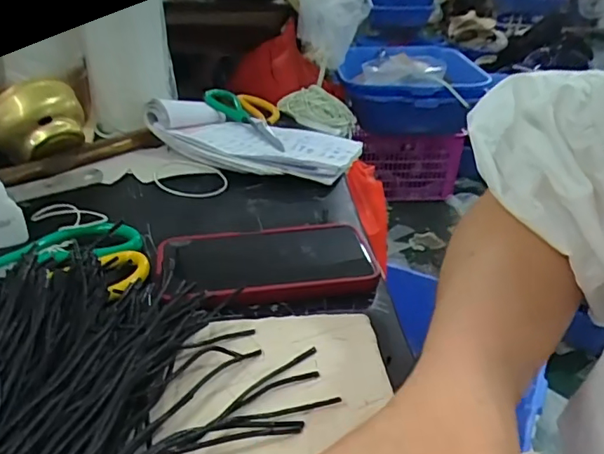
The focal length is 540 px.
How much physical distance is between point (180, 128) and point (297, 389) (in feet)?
1.295

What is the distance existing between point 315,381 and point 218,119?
46.5cm

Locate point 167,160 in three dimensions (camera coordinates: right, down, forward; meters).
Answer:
(-0.148, -0.073, 0.583)

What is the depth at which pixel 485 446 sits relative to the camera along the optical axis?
0.154m

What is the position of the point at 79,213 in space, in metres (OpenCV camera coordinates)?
(-0.202, -0.012, 0.480)

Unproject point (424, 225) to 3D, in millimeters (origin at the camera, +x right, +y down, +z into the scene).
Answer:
(499, -7, 2215)

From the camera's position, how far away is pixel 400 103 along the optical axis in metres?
2.075

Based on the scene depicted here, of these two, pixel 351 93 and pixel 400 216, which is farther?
pixel 400 216

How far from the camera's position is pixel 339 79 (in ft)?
6.161

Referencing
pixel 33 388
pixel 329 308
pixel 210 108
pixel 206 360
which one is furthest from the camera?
pixel 210 108

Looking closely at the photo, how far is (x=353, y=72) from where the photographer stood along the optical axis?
2.050 metres

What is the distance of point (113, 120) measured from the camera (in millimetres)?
655

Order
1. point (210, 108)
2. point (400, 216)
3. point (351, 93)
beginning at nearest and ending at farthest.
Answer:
point (210, 108), point (351, 93), point (400, 216)

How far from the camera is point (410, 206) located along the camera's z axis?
237.6 centimetres

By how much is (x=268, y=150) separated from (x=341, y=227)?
0.176m

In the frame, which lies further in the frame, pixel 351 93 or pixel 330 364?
pixel 351 93

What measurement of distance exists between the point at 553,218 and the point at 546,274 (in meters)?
0.030

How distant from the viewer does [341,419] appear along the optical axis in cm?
27.3

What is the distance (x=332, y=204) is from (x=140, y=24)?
315mm

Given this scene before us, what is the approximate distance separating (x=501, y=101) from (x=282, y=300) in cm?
19.6

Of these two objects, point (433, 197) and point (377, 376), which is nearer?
point (377, 376)

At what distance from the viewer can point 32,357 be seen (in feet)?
0.842

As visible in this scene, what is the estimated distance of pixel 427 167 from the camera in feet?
7.985
